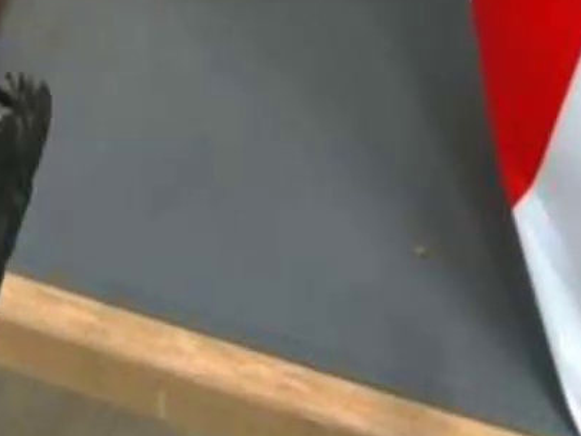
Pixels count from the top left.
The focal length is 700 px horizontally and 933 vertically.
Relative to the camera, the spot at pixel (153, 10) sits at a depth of 11.0 in.
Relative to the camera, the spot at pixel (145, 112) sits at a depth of 9.8 in.
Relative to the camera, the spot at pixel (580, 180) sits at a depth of 6.4 in.
